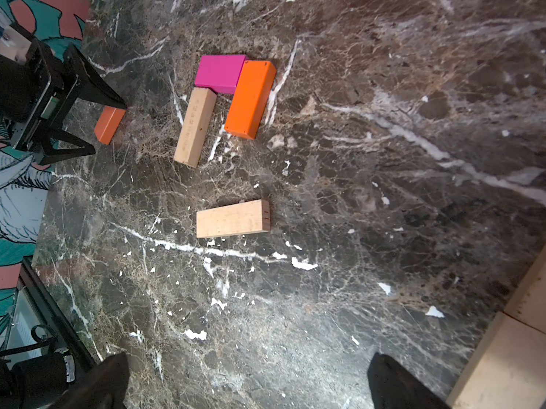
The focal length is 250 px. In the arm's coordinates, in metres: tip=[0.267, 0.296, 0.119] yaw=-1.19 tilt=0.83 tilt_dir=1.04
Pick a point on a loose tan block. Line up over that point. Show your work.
Loose tan block: pixel (232, 219)
Going straight down, the gripper lands at: (327, 320)
Offset right in the image ≈ -0.075 m
Offset up in the image ≈ 0.075 m
Image right, in the arm's axes = (cos(yaw), sin(yaw)) = (cos(-1.19), sin(-1.19)) = (0.372, -0.928)
Image up, in the arm's axes = (-sin(yaw), cos(yaw)) = (0.928, 0.372)
Move = offset right × image right + offset up × image up = -0.075 × (0.372, -0.928) + 0.075 × (0.928, 0.372) = (0.042, 0.097) m
New position = tip + move = (0.267, 0.296) + (0.042, 0.097) = (0.309, 0.393) m
Distance to move = √(0.042² + 0.097²) = 0.106 m
Lined up to begin with (within 0.02 m)? 0.106 ≥ 0.02, so no
